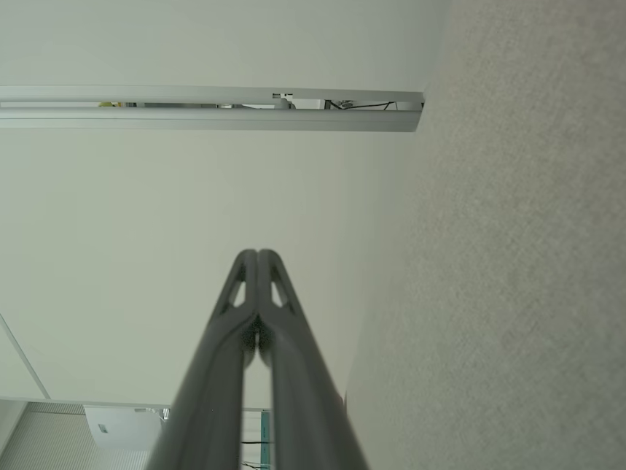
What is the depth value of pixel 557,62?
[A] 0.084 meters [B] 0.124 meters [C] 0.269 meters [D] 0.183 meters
[D]

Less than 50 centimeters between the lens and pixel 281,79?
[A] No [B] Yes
[A]

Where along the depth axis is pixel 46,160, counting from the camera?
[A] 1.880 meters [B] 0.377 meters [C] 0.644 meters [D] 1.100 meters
[C]

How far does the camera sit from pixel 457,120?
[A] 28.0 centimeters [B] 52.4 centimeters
[A]

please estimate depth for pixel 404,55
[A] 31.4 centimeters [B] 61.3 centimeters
[B]

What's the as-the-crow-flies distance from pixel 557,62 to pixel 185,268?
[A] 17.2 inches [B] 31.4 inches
[B]

